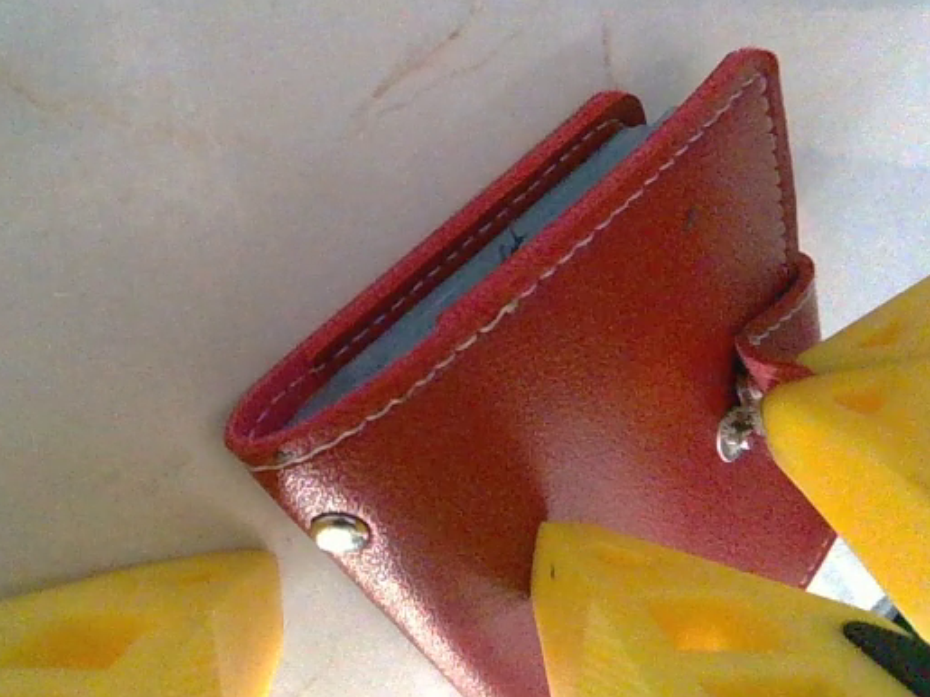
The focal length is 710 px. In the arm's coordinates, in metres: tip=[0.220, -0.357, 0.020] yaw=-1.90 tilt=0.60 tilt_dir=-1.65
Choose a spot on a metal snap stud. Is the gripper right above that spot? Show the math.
Metal snap stud: at (340, 533)
Where the gripper would land: (397, 555)
Error right in the picture ≈ -0.012 m
Error up in the picture ≈ 0.013 m
Picture right, in the arm's axes = (cos(yaw), sin(yaw)) = (cos(-1.90), sin(-1.90)) = (-0.323, -0.946)
Picture up, in the arm's axes = (-sin(yaw), cos(yaw)) = (0.946, -0.323)
Move = error right * picture right + error up * picture up = -0.012 * (-0.323, -0.946) + 0.013 * (0.946, -0.323) = (0.016, 0.007) m
Goal = tip + move = (0.220, -0.357) + (0.016, 0.007) = (0.236, -0.350) m
Distance to move = sqrt(0.016^2 + 0.007^2) = 0.017 m
Lined up (within 0.02 m)? 0.017 < 0.02, so yes
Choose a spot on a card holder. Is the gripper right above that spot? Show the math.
Card holder: at (584, 401)
Where the gripper would land: (397, 555)
Error right in the picture ≈ 0.023 m
Error up in the picture ≈ 0.020 m
Picture right, in the arm's axes = (cos(yaw), sin(yaw)) = (cos(-1.90), sin(-1.90)) = (-0.323, -0.946)
Picture up, in the arm's axes = (-sin(yaw), cos(yaw)) = (0.946, -0.323)
Move = error right * picture right + error up * picture up = 0.023 * (-0.323, -0.946) + 0.020 * (0.946, -0.323) = (0.011, -0.028) m
Goal = tip + move = (0.220, -0.357) + (0.011, -0.028) = (0.231, -0.385) m
Distance to move = sqrt(0.011^2 + (-0.028)^2) = 0.030 m
Lined up (within 0.02 m)? 0.030 >= 0.02, so no
